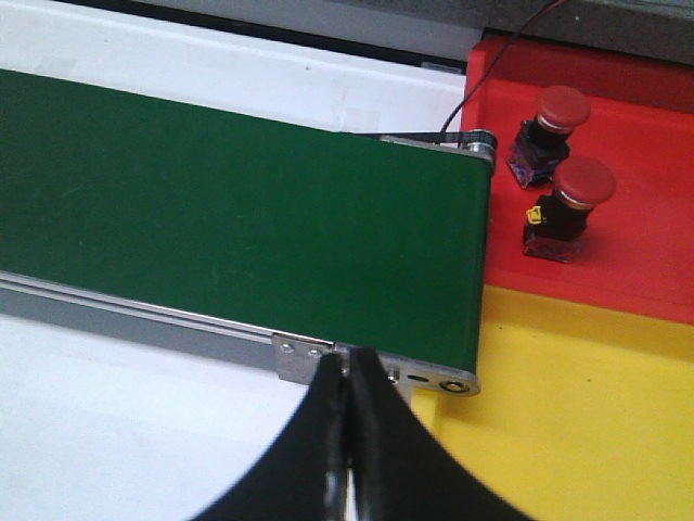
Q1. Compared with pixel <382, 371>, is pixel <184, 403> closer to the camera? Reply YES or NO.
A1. NO

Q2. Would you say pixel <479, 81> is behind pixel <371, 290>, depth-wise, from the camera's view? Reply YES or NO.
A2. YES

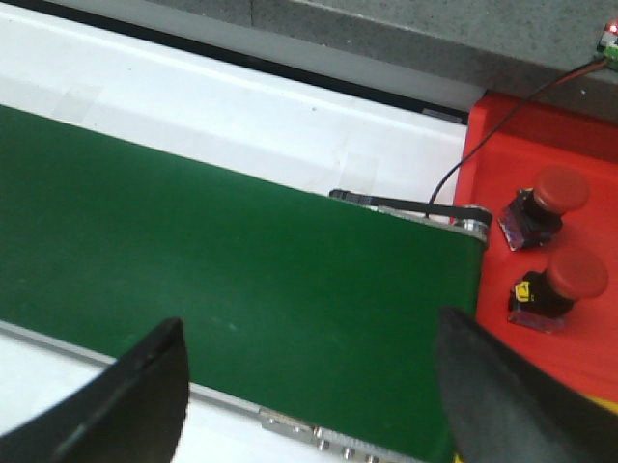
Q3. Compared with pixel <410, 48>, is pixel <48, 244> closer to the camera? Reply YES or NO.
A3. YES

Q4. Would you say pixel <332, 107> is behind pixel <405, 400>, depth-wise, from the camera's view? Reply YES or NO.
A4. YES

